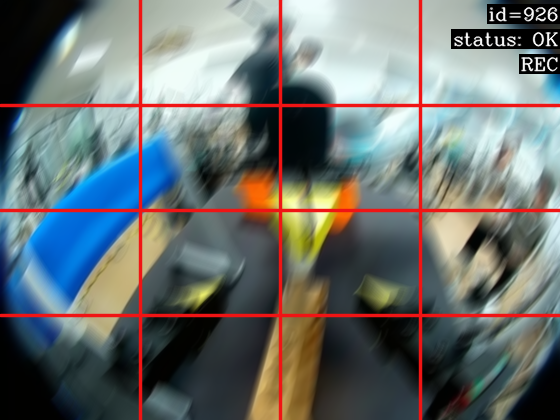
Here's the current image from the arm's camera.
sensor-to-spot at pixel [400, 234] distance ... 447 millimeters.
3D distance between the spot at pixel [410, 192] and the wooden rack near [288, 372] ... 2220 millimeters.
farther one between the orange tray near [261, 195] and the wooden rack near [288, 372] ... The orange tray.
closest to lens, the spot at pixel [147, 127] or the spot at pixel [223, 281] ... The spot at pixel [223, 281].
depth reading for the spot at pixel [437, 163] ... 3239 millimeters.
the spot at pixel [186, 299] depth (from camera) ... 70 millimeters.
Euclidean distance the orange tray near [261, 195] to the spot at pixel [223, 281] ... 218 millimeters.
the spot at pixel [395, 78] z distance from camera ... 3233 millimeters.
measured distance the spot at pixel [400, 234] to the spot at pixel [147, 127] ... 3065 millimeters.
